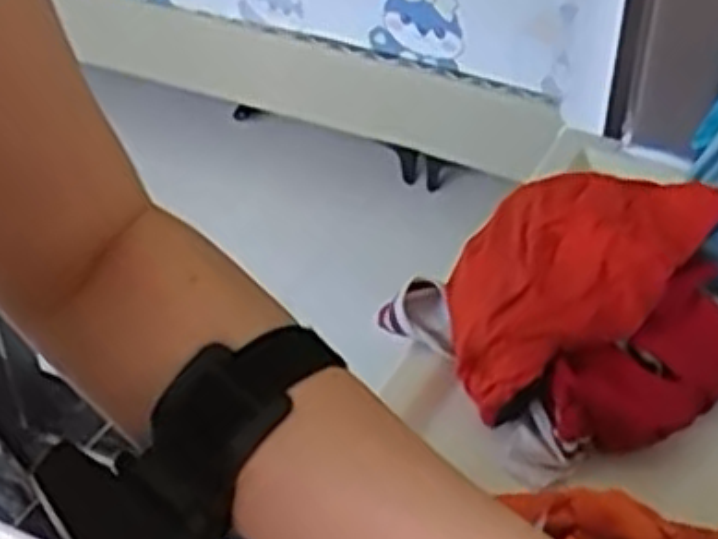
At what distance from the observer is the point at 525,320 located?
21.81 inches

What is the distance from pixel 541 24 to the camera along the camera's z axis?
2188 millimetres

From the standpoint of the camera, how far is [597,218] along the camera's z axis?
57.5cm

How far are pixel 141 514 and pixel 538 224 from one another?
29.4cm

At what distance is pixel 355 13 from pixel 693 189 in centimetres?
190.3

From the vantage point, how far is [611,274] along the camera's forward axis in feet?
1.842

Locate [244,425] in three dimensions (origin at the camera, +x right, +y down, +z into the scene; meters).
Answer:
(-0.036, 0.049, 0.348)

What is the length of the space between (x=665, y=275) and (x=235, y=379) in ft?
0.972

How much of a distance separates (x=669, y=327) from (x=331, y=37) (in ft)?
6.571

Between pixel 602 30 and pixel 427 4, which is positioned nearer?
pixel 602 30

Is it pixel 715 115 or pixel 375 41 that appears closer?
pixel 715 115

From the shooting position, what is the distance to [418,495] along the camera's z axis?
1.093 feet

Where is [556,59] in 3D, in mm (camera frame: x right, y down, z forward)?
(391, -414, 2176)

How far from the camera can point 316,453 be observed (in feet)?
1.137

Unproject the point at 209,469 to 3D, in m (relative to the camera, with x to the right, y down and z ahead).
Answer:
(-0.048, 0.064, 0.356)

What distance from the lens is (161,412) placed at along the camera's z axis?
36.5 cm

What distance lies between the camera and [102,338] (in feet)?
1.220

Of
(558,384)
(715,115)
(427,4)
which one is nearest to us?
(558,384)

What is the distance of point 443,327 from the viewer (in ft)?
2.011

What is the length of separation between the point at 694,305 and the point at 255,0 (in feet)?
6.809

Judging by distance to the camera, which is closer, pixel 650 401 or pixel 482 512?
pixel 482 512

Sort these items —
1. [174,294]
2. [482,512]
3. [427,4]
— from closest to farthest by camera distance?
[482,512] → [174,294] → [427,4]

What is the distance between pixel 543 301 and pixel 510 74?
1784 millimetres
